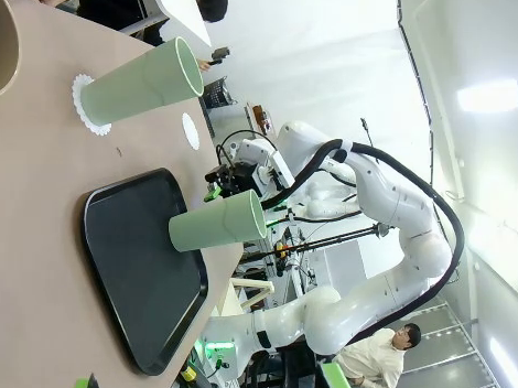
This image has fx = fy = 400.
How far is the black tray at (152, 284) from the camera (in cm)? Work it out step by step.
Actual span ≈ 26.3 cm
Opposite edges: (120, 182), (176, 348)
Span in pixels = √((176 - 120)² + (348 - 182)²) = 175 px
Depth = focal length × actual span / span in pixels = 400 × 26.3 / 175 = 60.1 cm
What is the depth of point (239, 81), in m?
2.918
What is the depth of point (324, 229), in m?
2.582
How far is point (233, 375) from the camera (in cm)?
109.2
